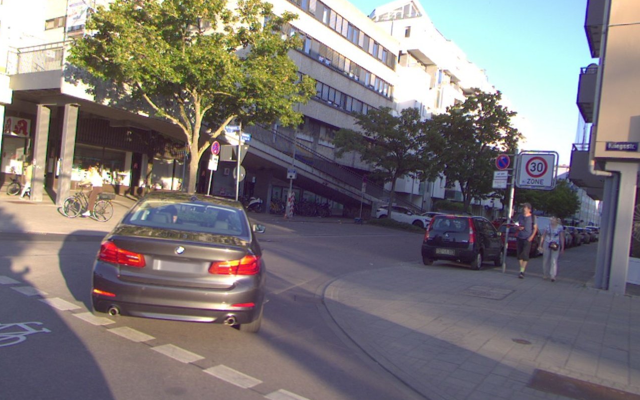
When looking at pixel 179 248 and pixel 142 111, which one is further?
pixel 142 111

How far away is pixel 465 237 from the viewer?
14.1 metres

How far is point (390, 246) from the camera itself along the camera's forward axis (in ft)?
66.5

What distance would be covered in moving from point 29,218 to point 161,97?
9.03 m

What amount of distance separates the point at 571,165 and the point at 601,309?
11.0 m

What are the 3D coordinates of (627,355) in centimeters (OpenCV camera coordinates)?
(380, 186, 622)

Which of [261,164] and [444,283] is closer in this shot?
[444,283]

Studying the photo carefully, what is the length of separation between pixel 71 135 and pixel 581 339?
64.8 ft

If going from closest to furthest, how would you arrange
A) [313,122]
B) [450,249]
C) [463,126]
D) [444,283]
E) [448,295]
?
1. [448,295]
2. [444,283]
3. [450,249]
4. [313,122]
5. [463,126]

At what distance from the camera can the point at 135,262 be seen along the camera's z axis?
447 cm

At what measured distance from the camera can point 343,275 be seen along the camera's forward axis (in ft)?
37.6

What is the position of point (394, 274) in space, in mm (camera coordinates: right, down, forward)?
(1808, 1750, 12091)

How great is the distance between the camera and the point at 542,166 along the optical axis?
13.0 meters

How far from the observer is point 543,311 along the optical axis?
8.49 metres

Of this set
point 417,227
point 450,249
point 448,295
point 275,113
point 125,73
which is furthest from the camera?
point 417,227

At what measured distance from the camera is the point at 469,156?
47.5 metres

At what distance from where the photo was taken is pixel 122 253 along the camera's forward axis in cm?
432

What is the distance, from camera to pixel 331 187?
37218mm

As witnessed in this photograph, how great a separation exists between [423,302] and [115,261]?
5.66 metres

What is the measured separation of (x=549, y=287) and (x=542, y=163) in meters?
3.33

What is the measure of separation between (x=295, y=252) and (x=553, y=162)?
7.20 meters

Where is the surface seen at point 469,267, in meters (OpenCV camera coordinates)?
(4.64, 2.03, 15.51)

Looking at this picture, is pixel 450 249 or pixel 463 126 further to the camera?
pixel 463 126
